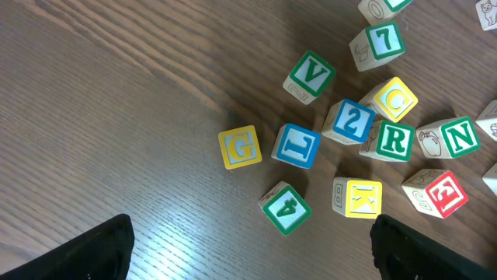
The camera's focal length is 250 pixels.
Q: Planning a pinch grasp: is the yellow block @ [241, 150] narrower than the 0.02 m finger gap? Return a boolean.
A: false
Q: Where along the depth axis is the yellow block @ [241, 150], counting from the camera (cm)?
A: Approximately 20.1 cm.
